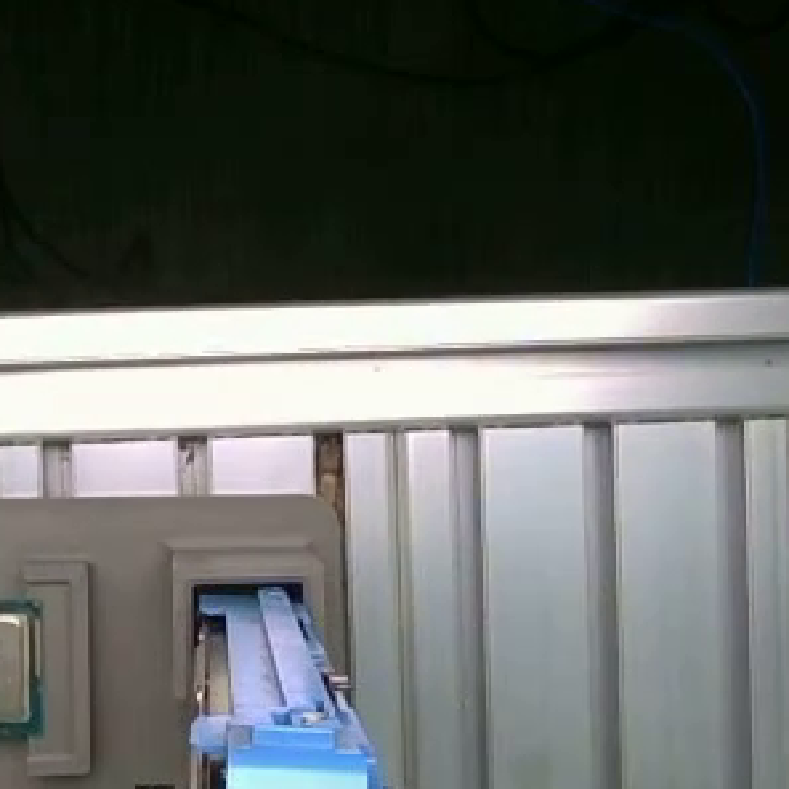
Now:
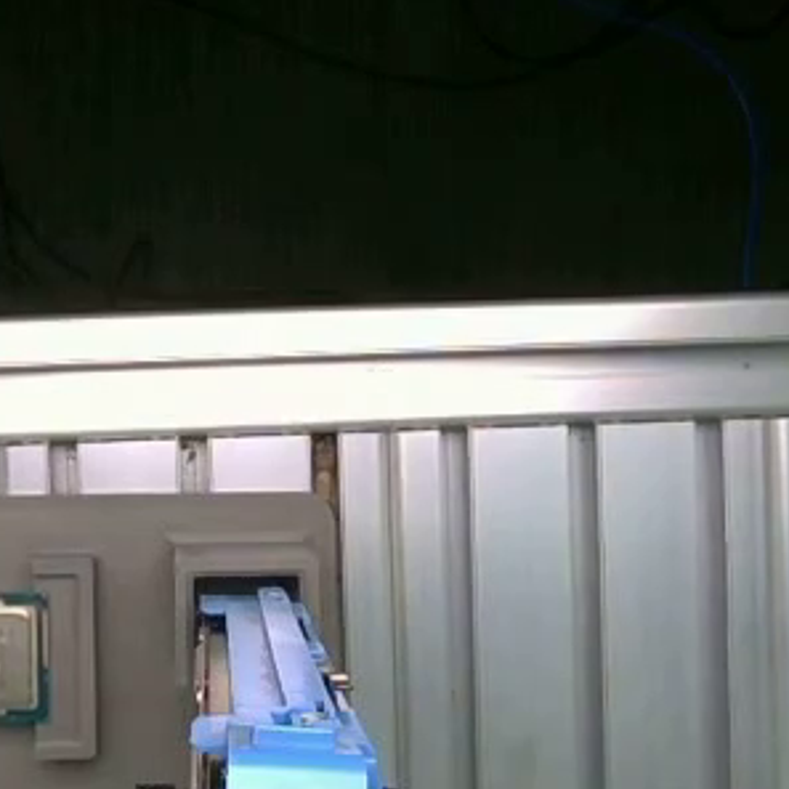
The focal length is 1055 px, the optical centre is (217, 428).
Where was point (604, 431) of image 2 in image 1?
[620, 431]
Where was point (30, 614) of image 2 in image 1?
[22, 623]
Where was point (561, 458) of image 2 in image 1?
[576, 459]
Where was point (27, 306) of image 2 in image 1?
[25, 305]
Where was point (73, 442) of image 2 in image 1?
[67, 442]
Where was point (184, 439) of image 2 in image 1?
[183, 440]
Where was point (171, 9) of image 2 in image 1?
[170, 4]
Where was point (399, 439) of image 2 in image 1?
[407, 440]
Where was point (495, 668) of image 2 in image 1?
[507, 678]
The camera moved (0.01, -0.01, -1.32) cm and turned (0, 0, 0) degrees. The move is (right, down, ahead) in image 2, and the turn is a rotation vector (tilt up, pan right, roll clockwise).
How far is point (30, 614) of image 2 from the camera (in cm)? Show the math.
Match in image 1: (22, 623)
Lens distortion: small
Corrected for the turn = (22, 623) rotated by (0, 0, 0) degrees = (22, 623)
Parallax in y = 623 − 614 = 9 px, too small to triangulate
Estimated depth ≈ 30.0 cm
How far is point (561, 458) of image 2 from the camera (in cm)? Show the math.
Match in image 1: (576, 459)
Lens distortion: small
Corrected for the turn = (576, 459) rotated by (0, 0, 0) degrees = (576, 459)
Parallax in x = 576 − 561 = 15 px
Pixels from centre = 576 − 217 = 359 px
Depth = (focal length × move right − pixels from centre × move ahead) ÷ parallax = (1055 × 0.01 − 359 × (-1.32)) ÷ 15 = (10.55 − (-473.88)) ÷ 15 = 484.43 ÷ 15 = 32.3 cm
